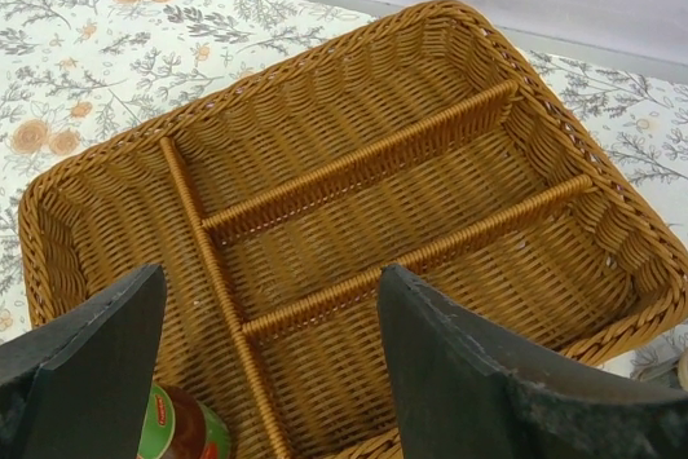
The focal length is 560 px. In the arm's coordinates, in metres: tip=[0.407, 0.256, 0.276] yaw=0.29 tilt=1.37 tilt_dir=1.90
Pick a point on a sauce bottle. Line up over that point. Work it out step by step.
Sauce bottle: pixel (184, 449)
Where the gripper would land: (339, 415)
Gap right in the image ≈ -0.073 m
Gap up in the image ≈ -0.028 m
Image right, in the arm's axes = (cos(yaw), sin(yaw)) = (cos(0.29), sin(0.29)) = (0.958, 0.286)
Image up, in the arm's axes = (-sin(yaw), cos(yaw)) = (-0.286, 0.958)
Move = gap right × image right + gap up × image up = -0.073 × (0.958, 0.286) + (-0.028) × (-0.286, 0.958) = (-0.062, -0.048) m
New position = tip + move = (0.407, 0.256) + (-0.062, -0.048) = (0.345, 0.208) m
Length of the move = √((-0.062)² + (-0.048)²) = 0.078 m
Lined up to begin with (within 0.02 m)? 0.078 ≥ 0.02, so no
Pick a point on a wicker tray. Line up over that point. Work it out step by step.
Wicker tray: pixel (397, 149)
Where the gripper would land: (339, 415)
Gap right in the image ≈ 0.056 m
Gap up in the image ≈ 0.180 m
Image right, in the arm's axes = (cos(yaw), sin(yaw)) = (cos(0.29), sin(0.29)) = (0.958, 0.286)
Image up, in the arm's axes = (-sin(yaw), cos(yaw)) = (-0.286, 0.958)
Move = gap right × image right + gap up × image up = 0.056 × (0.958, 0.286) + 0.180 × (-0.286, 0.958) = (0.002, 0.188) m
New position = tip + move = (0.407, 0.256) + (0.002, 0.188) = (0.409, 0.444) m
Length of the move = √(0.002² + 0.188²) = 0.188 m
Lined up to begin with (within 0.02 m)? 0.188 ≥ 0.02, so no
